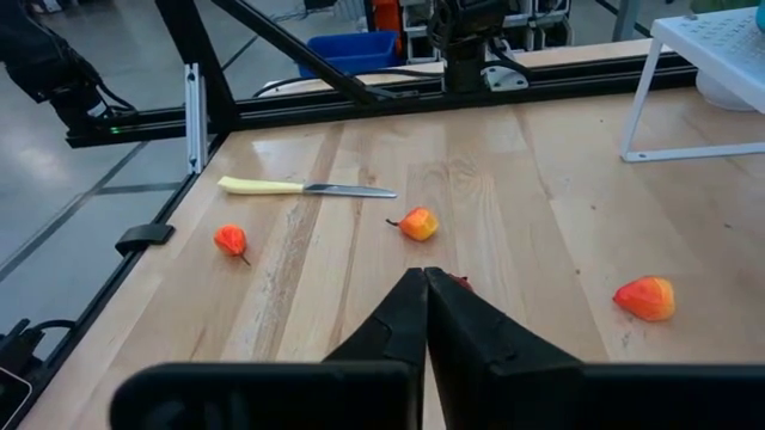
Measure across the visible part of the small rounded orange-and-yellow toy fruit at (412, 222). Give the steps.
True size ≈ 2.8 cm
Edge pixels: (405, 233), (423, 208)
Apparent size = √((423 - 405)² + (233 - 208)²) = 31 px
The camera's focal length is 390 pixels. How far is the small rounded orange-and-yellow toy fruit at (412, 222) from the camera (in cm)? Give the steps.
Depth = focal length × true size / apparent size = 390 × 2.8 / 31 = 35.2 cm
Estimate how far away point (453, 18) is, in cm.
45.8
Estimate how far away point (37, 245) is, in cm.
181.7
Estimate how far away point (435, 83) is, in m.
0.567
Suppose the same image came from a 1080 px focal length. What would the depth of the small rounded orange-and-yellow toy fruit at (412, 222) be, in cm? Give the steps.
Depth = focal length × true size / apparent size = 1080 × 2.8 / 31 = 97.5 cm
